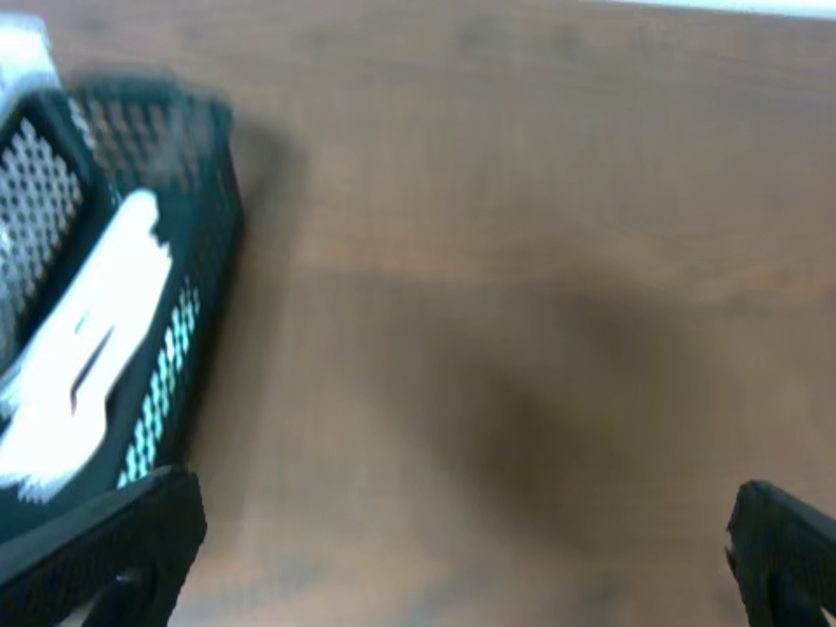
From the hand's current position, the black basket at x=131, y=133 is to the left.
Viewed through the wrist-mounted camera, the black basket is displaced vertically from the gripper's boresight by 1.0in up.
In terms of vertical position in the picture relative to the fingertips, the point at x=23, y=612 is further down.
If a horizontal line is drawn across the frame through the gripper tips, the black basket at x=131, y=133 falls above it.
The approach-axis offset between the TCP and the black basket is 11.8in.
